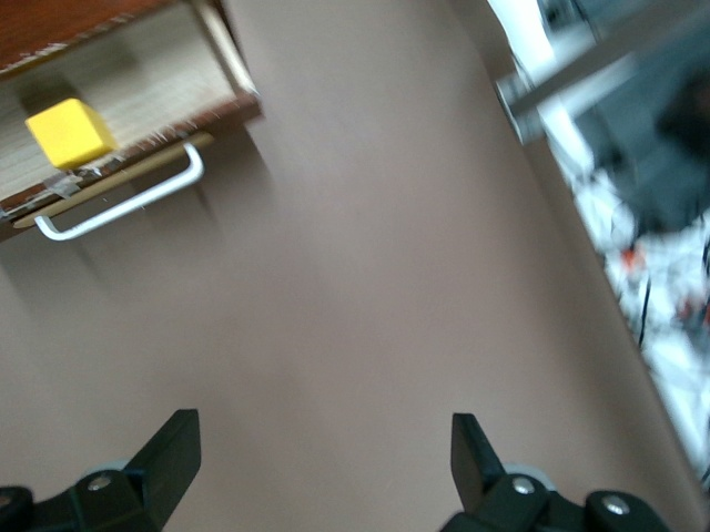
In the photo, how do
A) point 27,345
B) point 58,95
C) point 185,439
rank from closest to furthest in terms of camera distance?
point 185,439
point 58,95
point 27,345

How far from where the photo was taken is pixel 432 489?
2.062 ft

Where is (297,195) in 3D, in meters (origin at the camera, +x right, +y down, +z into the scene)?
(-0.083, -0.100, 0.593)

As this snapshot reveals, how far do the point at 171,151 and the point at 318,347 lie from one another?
31.6cm

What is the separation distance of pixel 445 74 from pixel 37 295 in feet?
2.071

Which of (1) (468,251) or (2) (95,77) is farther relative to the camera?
(1) (468,251)

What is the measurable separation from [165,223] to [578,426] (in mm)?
673

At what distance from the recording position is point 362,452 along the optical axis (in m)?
0.615

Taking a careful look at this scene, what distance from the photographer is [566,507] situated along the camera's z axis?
104 mm

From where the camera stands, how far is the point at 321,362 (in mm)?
604

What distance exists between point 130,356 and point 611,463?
2.397 ft

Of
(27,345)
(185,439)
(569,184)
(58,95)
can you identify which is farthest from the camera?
(27,345)

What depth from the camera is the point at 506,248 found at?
0.631m

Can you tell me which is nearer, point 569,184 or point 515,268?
point 569,184

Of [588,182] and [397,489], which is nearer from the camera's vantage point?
[588,182]

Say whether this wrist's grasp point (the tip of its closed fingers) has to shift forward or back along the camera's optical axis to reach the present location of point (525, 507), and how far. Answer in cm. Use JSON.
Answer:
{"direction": "back", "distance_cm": 6.6}

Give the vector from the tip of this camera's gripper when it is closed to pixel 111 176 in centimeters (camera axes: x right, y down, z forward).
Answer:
(-22.9, -14.8, 25.1)

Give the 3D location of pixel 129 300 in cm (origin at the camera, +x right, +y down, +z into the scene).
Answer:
(-30.6, 4.4, 57.1)

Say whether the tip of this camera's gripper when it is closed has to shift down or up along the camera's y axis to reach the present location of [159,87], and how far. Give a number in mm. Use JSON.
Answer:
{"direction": "up", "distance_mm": 248}

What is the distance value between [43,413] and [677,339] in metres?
0.838

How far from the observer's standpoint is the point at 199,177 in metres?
0.576

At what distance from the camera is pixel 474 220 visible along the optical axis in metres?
0.624

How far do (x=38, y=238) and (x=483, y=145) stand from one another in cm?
61.9

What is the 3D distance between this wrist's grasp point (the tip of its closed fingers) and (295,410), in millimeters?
467

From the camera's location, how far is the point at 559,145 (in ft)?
1.705

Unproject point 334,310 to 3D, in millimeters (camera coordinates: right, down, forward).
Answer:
(-33, 61, 604)

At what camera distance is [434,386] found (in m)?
0.624
